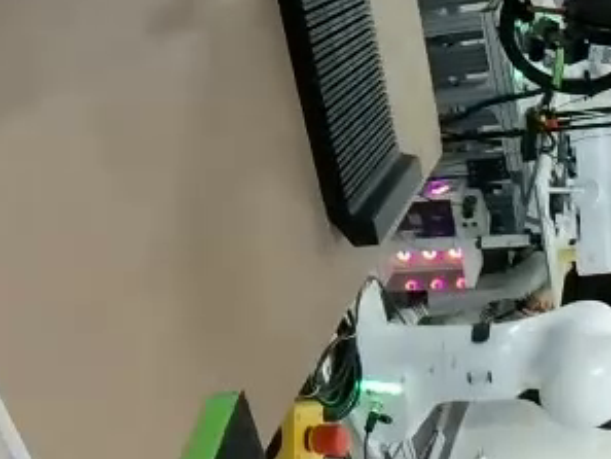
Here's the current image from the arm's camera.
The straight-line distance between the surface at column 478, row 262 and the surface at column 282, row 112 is 241.9 centimetres.
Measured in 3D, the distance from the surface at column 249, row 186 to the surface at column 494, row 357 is 52.8 centimetres.
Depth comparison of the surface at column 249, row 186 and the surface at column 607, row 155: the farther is the surface at column 607, row 155.
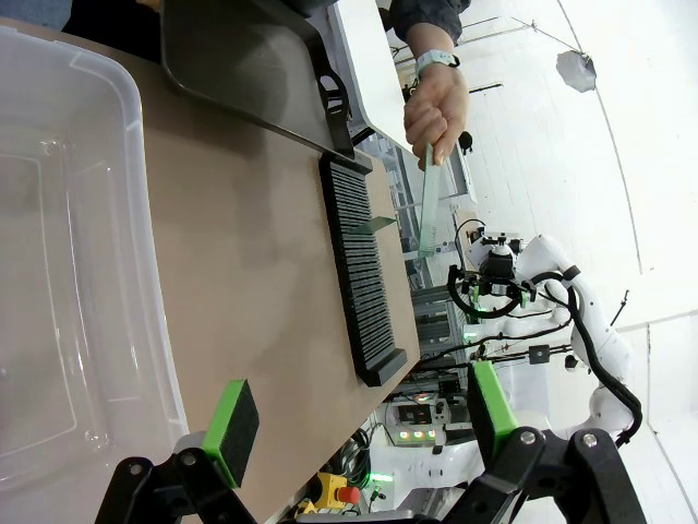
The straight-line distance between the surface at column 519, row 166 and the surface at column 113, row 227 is 387.3 centimetres.
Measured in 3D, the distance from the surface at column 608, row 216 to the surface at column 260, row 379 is 385.5 centimetres.
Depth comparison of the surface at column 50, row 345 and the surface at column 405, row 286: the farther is the surface at column 405, row 286.
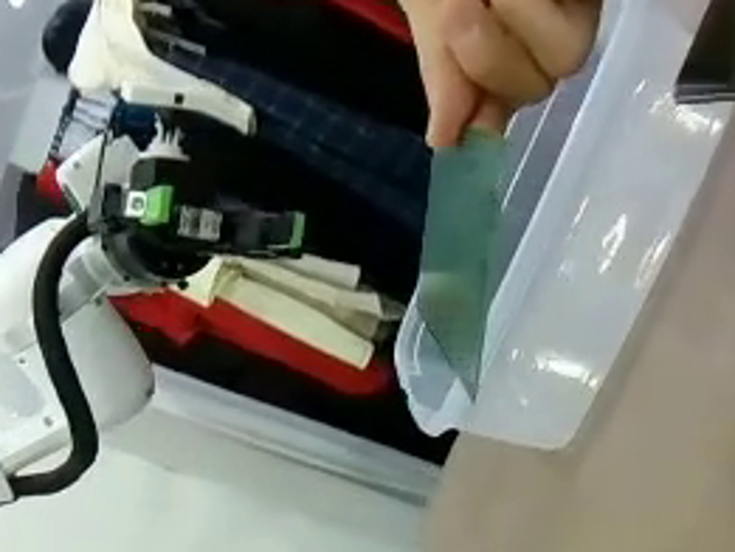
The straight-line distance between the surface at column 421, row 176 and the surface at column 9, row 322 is 113.2 centimetres.
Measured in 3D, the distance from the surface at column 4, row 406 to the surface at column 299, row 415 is 70.9 centimetres.
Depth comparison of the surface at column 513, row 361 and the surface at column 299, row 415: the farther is the surface at column 299, row 415.
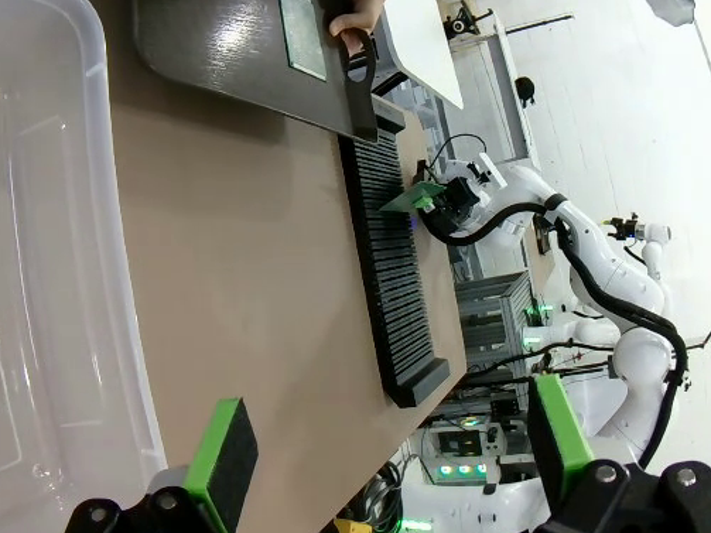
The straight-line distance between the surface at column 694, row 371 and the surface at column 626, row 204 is 147.0 centimetres.
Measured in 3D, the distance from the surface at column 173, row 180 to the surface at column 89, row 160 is 17.9 centimetres.
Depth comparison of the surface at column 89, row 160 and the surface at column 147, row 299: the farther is the surface at column 147, row 299.
